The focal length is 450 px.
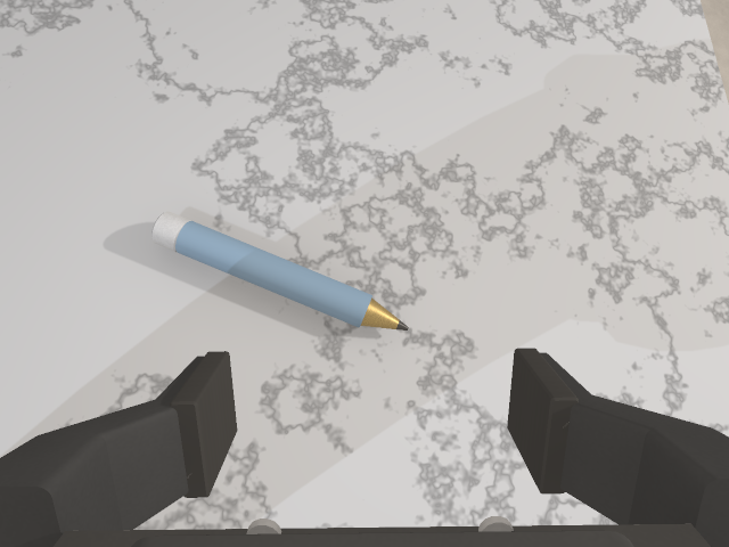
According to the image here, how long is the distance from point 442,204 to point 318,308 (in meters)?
0.100

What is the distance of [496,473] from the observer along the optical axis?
235mm

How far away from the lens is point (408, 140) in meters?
0.282

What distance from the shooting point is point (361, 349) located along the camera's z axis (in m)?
0.245

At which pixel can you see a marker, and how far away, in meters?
(271, 272), 0.233 meters

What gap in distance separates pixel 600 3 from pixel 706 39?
0.266 feet

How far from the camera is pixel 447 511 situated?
0.748 ft

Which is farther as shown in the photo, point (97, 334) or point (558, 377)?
point (97, 334)

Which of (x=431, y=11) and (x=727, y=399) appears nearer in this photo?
(x=727, y=399)

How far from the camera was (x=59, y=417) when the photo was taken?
0.223m

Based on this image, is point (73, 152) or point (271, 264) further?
point (73, 152)

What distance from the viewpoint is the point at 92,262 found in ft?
0.803

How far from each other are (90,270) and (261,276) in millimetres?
95

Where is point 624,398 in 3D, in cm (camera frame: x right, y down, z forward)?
(14.5, 7.0, 25.1)

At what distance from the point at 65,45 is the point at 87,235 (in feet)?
0.419

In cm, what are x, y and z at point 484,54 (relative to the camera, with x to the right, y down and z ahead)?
(8.1, -14.9, 30.5)

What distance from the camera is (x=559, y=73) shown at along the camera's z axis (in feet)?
1.004

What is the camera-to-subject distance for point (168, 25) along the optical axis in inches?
11.35
